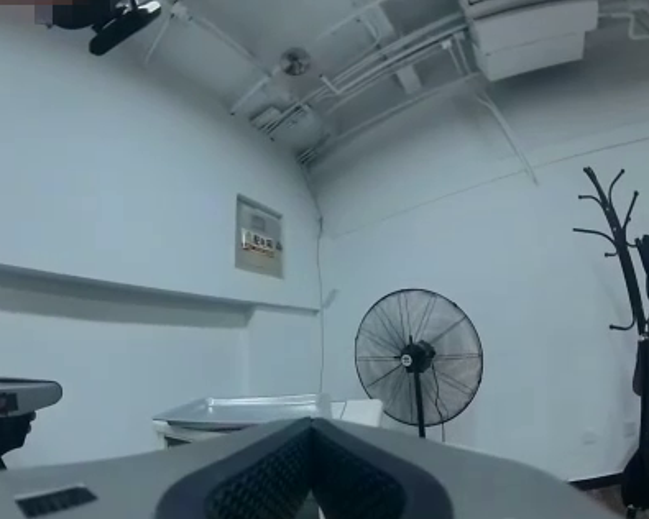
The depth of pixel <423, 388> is 1.3 meters.
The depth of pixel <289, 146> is 2.5 meters.
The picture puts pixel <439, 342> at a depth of 1.2 meters.
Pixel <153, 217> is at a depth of 1.2 meters.
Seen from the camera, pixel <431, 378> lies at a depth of 1.2 meters.
